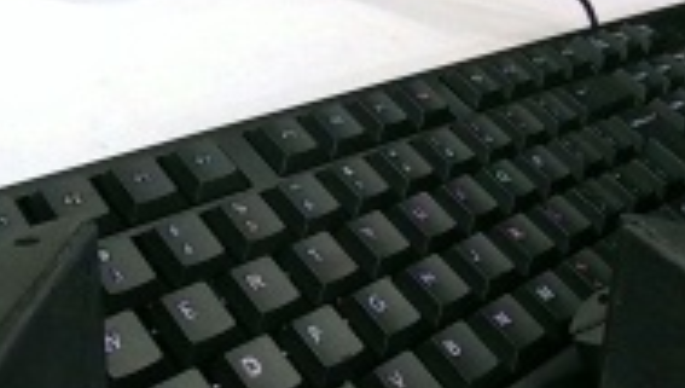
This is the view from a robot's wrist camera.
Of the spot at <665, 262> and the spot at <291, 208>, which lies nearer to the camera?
The spot at <665, 262> is closer.
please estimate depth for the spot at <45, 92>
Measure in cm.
That's 24.6 cm.
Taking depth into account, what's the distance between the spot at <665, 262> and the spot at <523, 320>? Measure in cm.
Looks like 11.7 cm.
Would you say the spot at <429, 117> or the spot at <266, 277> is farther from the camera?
My answer is the spot at <429, 117>.
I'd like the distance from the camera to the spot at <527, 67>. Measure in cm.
Its depth is about 30.0 cm.
